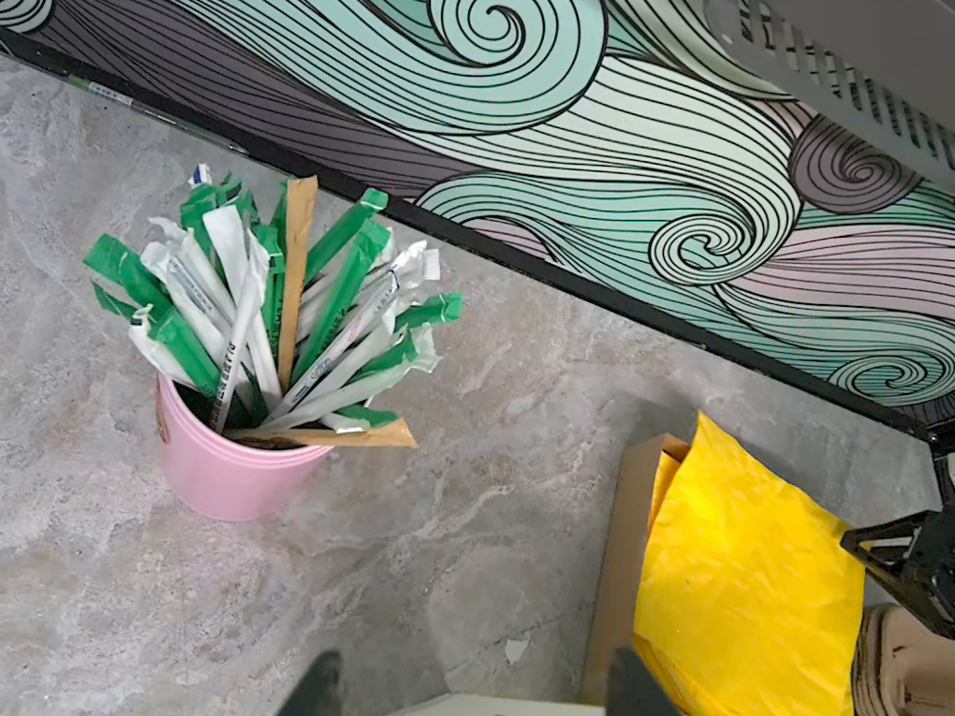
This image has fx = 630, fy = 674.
[request] In the photo, does the pink cup at x=237, y=483 appear to the left of the hand?
a: Yes b: No
[reply] a
[request] From the fingertips, how far forward (along the gripper axis) is the pink cup at x=237, y=483?
a: 319 mm b: 199 mm c: 824 mm d: 513 mm
[reply] b
